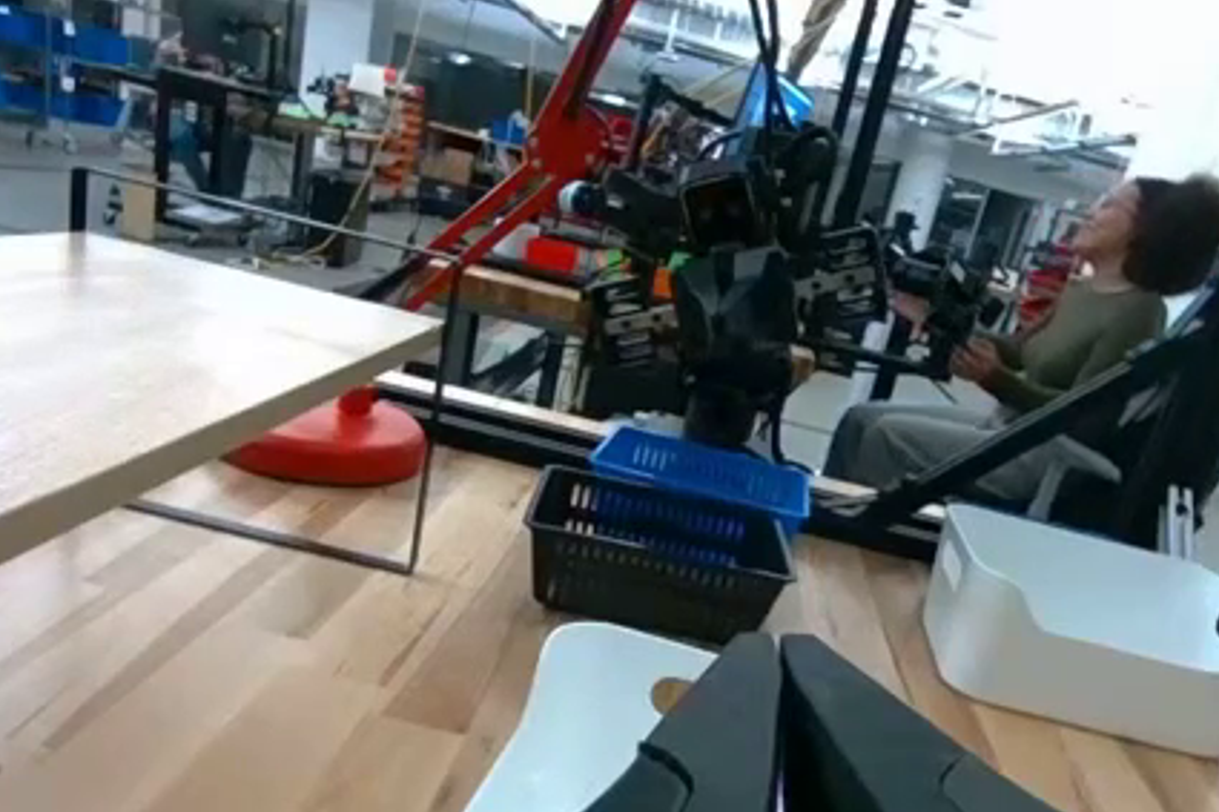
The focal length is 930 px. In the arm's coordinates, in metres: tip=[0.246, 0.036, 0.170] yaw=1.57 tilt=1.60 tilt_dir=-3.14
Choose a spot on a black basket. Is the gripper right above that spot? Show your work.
Black basket: at (658, 558)
Spot straight below the gripper: below the picture
Error right in the picture ≈ -0.006 m
Error up in the picture ≈ 0.400 m
Picture right, in the arm's axes = (cos(yaw), sin(yaw)) = (cos(1.57), sin(1.57)) = (0.001, 1.000)
Picture up, in the arm's axes = (-sin(yaw), cos(yaw)) = (-1.000, 0.001)
Move = error right × picture right + error up × picture up = -0.006 × (0.001, 1.000) + 0.400 × (-1.000, 0.001) = (-0.400, -0.006) m
New position = tip + move = (0.246, 0.036) + (-0.400, -0.006) = (-0.154, 0.030) m
Length of the move = √((-0.400)² + (-0.006)²) = 0.400 m
Lined up (within 0.02 m)? 0.400 ≥ 0.02, so no
